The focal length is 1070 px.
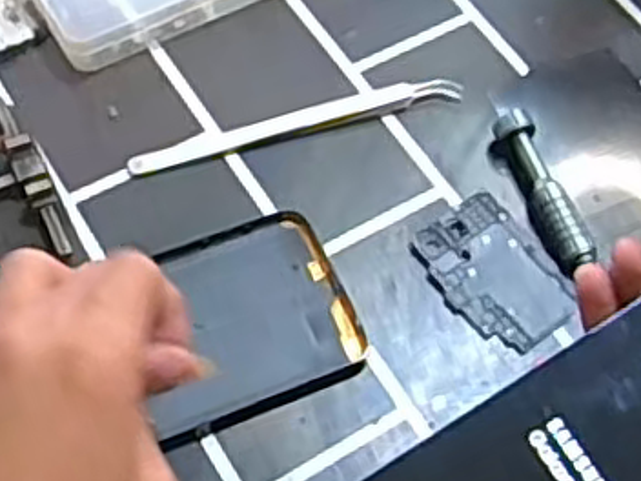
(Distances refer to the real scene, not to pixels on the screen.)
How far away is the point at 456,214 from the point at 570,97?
89 mm

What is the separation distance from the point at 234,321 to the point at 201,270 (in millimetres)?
27

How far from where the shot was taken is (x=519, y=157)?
0.458 meters

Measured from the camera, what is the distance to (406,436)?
1.313ft

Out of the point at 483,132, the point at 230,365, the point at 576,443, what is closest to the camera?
the point at 576,443

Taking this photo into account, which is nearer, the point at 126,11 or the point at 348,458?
the point at 348,458

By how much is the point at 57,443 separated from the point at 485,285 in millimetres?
202

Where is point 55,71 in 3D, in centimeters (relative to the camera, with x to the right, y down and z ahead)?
(-11.8, -7.5, 48.3)

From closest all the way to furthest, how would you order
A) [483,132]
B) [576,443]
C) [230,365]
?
[576,443]
[230,365]
[483,132]

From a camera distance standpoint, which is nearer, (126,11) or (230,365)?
(230,365)

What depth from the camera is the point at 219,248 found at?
44.0 cm

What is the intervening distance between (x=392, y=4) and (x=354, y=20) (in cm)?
2.3

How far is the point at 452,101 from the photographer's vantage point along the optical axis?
48.0 centimetres

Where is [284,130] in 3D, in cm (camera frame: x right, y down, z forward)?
(-1.5, -4.9, 47.1)

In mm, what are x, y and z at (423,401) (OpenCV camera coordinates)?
(40, 62, 408)

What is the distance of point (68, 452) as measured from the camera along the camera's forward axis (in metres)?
0.290

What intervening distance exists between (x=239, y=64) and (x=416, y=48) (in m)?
0.083

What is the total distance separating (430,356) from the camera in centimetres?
41.7

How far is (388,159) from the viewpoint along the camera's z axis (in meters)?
0.467

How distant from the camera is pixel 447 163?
1.523 ft

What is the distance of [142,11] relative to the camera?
0.500m

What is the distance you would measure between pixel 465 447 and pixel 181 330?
10.7cm

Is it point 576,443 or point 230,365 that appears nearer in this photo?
point 576,443
